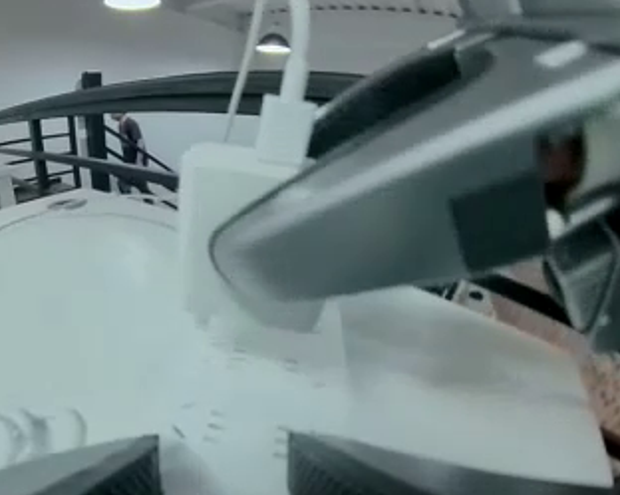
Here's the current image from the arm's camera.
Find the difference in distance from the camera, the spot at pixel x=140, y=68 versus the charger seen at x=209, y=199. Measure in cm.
316.8
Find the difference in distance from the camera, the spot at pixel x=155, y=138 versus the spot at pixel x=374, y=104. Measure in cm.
334.4
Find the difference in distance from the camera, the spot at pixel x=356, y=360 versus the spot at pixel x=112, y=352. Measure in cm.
5.4
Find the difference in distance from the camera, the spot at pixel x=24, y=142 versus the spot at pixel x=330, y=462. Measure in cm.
175.2
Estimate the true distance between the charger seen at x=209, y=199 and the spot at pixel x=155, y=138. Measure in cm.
412.1
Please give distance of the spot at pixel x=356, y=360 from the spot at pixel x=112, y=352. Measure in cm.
16.7
